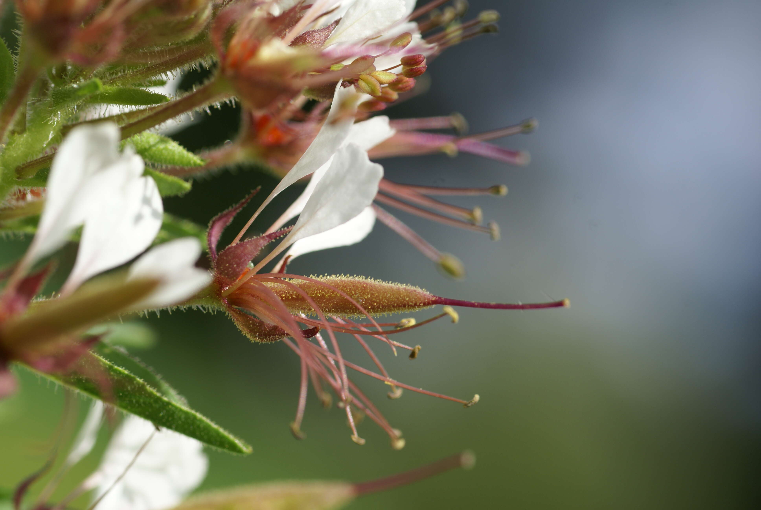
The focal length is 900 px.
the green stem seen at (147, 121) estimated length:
11 millimetres.
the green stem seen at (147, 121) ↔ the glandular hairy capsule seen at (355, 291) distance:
13 millimetres.
